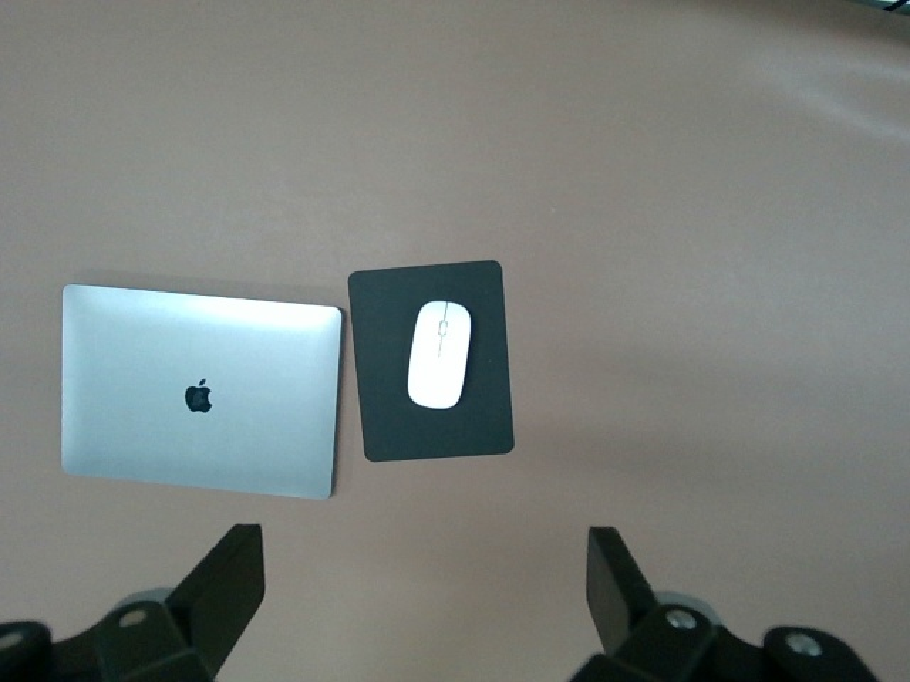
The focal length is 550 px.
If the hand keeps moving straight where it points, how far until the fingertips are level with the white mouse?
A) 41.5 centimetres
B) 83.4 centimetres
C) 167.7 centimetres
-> A) 41.5 centimetres
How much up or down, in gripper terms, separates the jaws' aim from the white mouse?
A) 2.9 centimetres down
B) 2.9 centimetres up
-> B) 2.9 centimetres up
